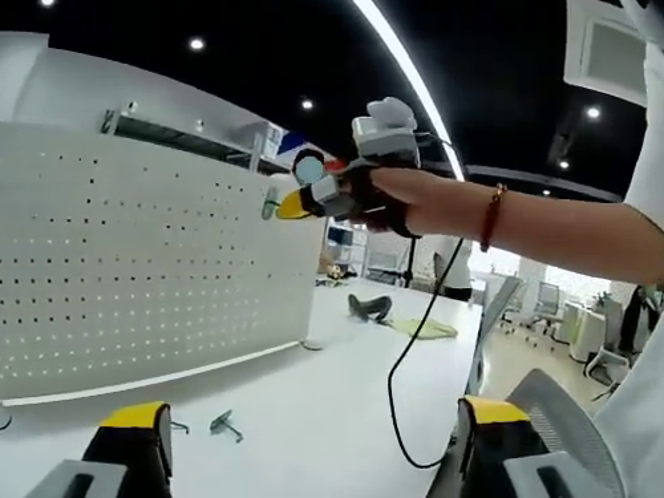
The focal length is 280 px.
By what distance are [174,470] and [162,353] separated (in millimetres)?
214

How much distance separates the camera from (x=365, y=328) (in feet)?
2.950

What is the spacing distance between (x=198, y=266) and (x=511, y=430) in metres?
0.448

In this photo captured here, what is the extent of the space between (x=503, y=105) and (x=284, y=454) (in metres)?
3.856

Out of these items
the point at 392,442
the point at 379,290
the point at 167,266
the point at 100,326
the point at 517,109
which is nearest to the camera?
the point at 100,326

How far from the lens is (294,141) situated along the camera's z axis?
4172 millimetres

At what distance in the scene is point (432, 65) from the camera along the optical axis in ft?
7.850

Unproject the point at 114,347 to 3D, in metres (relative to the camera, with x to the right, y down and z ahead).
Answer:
(-0.312, 0.136, 0.297)

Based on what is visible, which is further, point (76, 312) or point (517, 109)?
point (517, 109)

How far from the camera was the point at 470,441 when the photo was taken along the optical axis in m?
0.074

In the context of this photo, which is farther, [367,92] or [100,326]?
[367,92]

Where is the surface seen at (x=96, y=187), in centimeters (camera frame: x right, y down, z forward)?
(-29.6, -8.7, 25.8)

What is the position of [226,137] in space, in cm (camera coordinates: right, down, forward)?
(-125.1, -138.6, 306.0)

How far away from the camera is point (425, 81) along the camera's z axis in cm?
216.5

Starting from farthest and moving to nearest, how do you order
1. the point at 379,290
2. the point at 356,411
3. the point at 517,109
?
the point at 517,109
the point at 379,290
the point at 356,411

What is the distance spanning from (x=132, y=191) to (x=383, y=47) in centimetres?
284.5

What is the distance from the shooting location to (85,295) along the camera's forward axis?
0.848 feet

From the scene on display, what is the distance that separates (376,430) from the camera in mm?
357

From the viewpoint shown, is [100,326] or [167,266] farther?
[167,266]

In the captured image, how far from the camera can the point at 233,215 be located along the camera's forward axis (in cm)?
46.2

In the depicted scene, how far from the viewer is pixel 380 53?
7.727ft

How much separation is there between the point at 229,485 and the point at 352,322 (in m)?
0.771

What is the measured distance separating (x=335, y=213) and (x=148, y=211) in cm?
26.0
